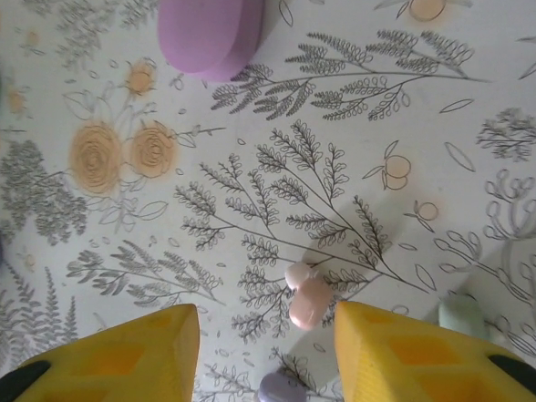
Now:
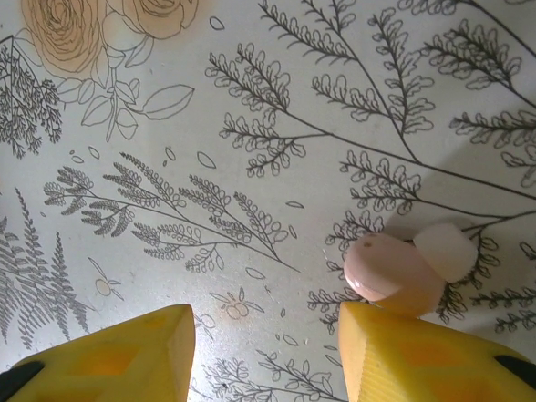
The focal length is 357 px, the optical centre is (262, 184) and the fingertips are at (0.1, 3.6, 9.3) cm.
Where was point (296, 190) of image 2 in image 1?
[221, 256]
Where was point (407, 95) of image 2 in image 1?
[267, 207]
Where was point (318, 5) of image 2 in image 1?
[226, 166]
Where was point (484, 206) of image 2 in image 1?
[305, 258]
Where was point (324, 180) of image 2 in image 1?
[234, 250]
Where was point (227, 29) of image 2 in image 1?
[184, 174]
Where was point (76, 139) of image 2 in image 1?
[94, 233]
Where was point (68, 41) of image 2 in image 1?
[97, 176]
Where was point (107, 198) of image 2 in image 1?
[111, 269]
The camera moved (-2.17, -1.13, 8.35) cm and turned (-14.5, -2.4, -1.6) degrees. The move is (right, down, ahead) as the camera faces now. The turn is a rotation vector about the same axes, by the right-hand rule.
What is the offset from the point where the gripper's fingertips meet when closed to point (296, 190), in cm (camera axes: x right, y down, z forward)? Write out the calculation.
Same point in image 1: (221, 256)
Lens distortion: small
Corrected for the turn = (221, 256) rotated by (14.5, 2.4, 1.6) degrees = (236, 164)
Shift in x = 236 - 296 = -60 px
Pixels from centre = 236 - 262 = -26 px
Depth = (focal length * move right - pixels from centre * move ahead) / shift = (357 * (-2.17) - (-26) * 8.35) / (-60) = (-774.69 - (-217.1)) / (-60) = -557.59 / (-60) = 9.3 cm
Right of the camera = (x - centre x) * depth / focal length = (296 - 262) * 9.3 / 357 = 0.9 cm
Down from the camera = (y - centre y) * depth / focal length = (190 - 184) * 9.3 / 357 = 0.2 cm
From the fingertips = (right, down, depth) - fingertips = (0.9, 0.2, 9.3) - (0.1, 3.6, 9.3) = (0.8, -3.4, 0.0) cm
Between the fingers? no
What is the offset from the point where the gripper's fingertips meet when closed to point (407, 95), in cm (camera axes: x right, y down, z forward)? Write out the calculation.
Same point in image 1: (267, 207)
Lens distortion: small
Corrected for the turn = (267, 207) rotated by (14.5, 2.4, 1.6) degrees = (283, 116)
Shift in x = 283 - 407 = -124 px
Pixels from centre = 283 - 262 = 21 px
Depth = (focal length * move right - pixels from centre * move ahead) / shift = (357 * (-2.17) - 21 * 8.35) / (-124) = (-774.69 - 175.35) / (-124) = -950.04 / (-124) = 7.7 cm
Right of the camera = (x - centre x) * depth / focal length = (407 - 262) * 7.7 / 357 = 3.1 cm
Down from the camera = (y - centre y) * depth / focal length = (95 - 184) * 7.7 / 357 = -1.9 cm
From the fingertips = (right, down, depth) - fingertips = (3.1, -1.9, 7.7) - (0.1, 3.6, 9.3) = (3.0, -5.5, -1.6) cm
Between the fingers? no
